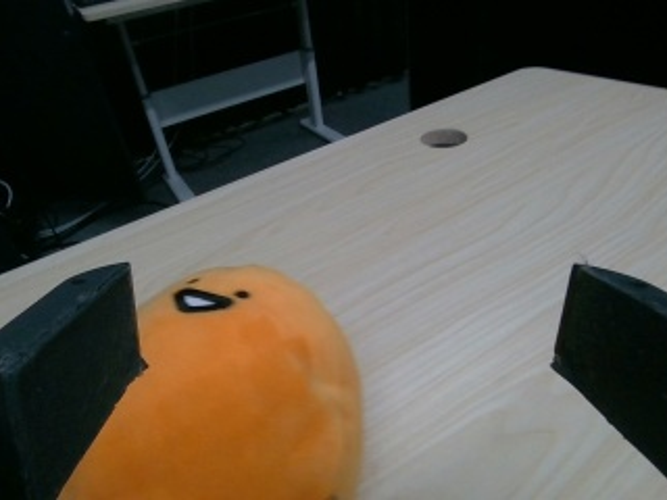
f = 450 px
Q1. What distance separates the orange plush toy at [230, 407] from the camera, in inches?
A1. 6.1 inches.

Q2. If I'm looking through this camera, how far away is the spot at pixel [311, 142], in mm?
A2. 2199 millimetres.

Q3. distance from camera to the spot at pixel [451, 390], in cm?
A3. 25.3 centimetres.

